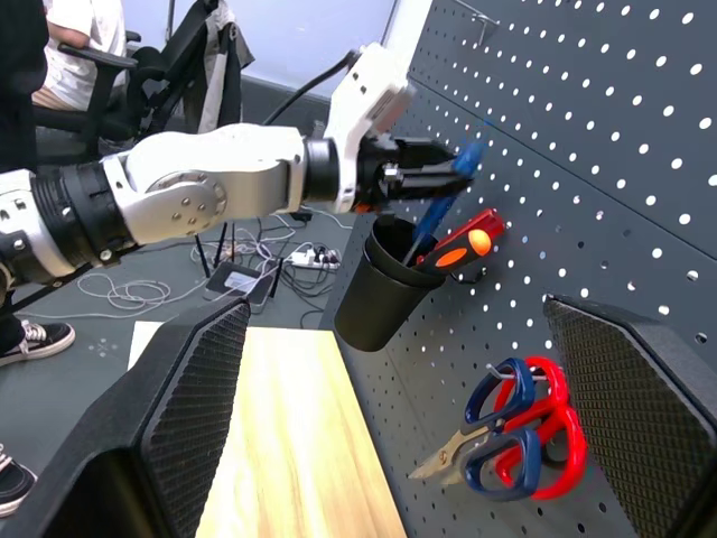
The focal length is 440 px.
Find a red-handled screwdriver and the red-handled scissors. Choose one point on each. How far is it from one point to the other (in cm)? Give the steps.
Red-handled screwdriver: pixel (472, 246), depth ≈ 33.3 cm
Red-handled scissors: pixel (553, 406), depth ≈ 25.7 cm
Difference in the image plane ≈ 10.2 cm
Depth difference = 33.3 − 25.7 = 7.6 cm
Total distance = √(difference in the image plane² + depth difference²) = √(10.2² + 7.6²) = 12.7 cm
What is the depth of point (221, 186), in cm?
28.0
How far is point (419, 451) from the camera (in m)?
0.446
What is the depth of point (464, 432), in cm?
33.5
